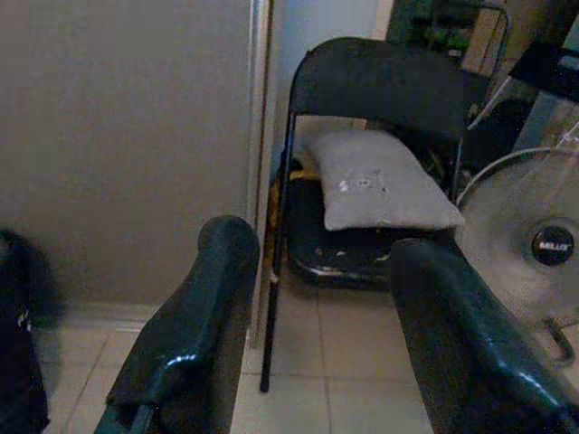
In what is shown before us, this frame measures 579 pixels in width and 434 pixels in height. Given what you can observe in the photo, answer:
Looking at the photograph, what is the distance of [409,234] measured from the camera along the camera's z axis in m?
0.80

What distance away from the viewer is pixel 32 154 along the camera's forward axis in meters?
0.70

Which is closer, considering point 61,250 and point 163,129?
point 163,129

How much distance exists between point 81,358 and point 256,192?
0.61 m

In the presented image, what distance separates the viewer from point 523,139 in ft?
3.98

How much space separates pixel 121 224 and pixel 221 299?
819 mm

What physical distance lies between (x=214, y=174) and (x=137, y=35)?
275 mm

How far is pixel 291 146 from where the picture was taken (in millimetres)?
841

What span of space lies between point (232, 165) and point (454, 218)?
46.3 centimetres

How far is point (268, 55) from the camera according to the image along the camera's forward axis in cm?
60.3

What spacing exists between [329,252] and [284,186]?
0.650ft

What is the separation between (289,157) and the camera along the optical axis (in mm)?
840

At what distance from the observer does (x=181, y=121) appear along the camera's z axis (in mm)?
683

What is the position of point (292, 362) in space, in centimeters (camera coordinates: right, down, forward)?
(-0.2, 36.4, 93.6)

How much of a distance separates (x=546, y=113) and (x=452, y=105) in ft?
1.77

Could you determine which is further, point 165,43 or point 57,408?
point 57,408

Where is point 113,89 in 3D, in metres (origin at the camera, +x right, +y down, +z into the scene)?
(-0.314, -0.224, 0.644)

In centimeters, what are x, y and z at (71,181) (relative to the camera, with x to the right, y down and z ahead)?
(-44.4, -7.4, 73.9)

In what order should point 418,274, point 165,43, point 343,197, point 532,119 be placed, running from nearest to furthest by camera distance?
point 418,274 → point 165,43 → point 343,197 → point 532,119

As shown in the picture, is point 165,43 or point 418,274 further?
point 165,43

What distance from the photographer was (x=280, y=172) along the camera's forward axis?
0.85 m

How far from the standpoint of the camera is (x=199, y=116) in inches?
26.73

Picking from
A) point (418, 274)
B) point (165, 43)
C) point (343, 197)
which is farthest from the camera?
point (343, 197)
